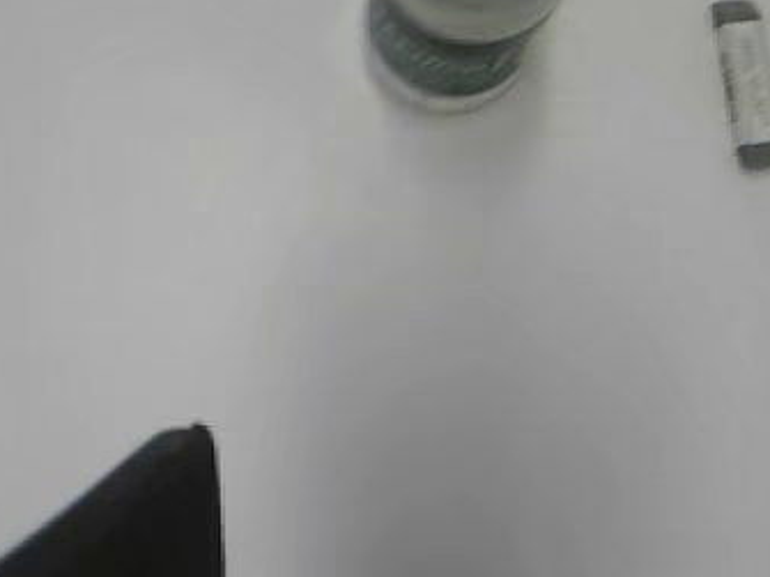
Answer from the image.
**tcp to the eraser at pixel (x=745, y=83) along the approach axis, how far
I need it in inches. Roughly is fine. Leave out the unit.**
12

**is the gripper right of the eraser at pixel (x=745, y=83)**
No.

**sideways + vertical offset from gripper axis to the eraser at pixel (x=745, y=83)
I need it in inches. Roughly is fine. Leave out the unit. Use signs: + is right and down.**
(4, 1)

